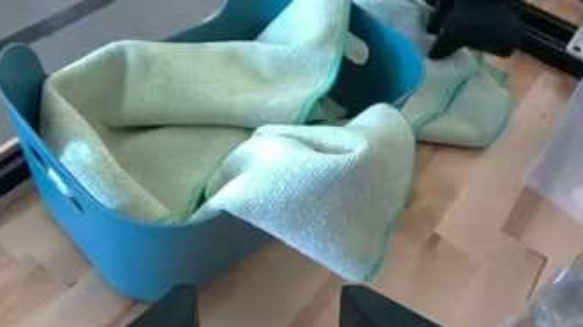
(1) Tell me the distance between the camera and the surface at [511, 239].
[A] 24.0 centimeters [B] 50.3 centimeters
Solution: B
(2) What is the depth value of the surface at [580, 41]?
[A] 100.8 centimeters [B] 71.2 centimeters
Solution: B
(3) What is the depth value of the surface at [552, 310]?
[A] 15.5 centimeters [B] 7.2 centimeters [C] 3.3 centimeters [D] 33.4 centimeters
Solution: D
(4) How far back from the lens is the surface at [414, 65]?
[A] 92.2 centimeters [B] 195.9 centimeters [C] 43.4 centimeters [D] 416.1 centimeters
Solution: C
